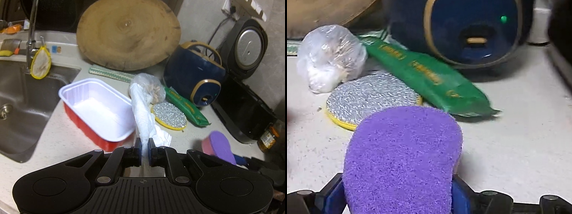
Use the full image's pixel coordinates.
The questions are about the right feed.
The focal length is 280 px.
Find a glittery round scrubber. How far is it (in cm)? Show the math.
Location: (373, 96)
Endpoints: (328, 114), (405, 85)
Span in the image = sqrt((405 - 328)^2 + (114 - 85)^2) = 82 px
Real span ≈ 9.5 cm
Depth = focal length * real span / span in the image = 280 * 9.5 / 82 = 32.4 cm
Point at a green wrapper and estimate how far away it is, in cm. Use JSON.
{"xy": [429, 81], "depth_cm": 29.6}
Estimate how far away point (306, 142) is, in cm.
27.8
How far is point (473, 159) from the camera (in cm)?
24.5
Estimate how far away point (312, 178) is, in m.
0.236
